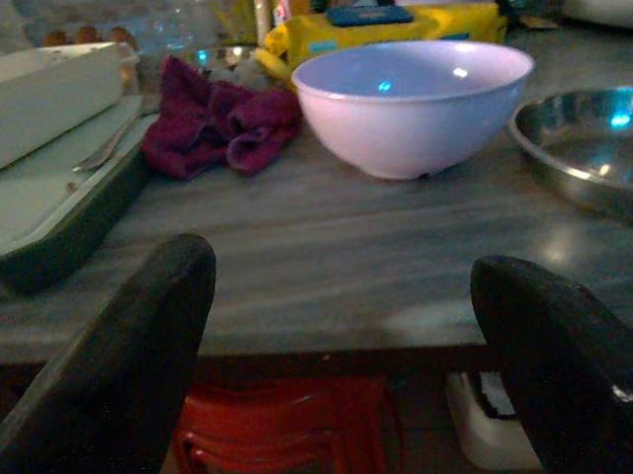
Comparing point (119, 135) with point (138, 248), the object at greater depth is point (119, 135).
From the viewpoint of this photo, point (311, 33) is 15 in away.
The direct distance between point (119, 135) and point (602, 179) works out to 12 in.
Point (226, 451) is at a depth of 18 in.
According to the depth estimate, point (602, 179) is 7 in from the camera.
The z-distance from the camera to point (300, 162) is 11 in.
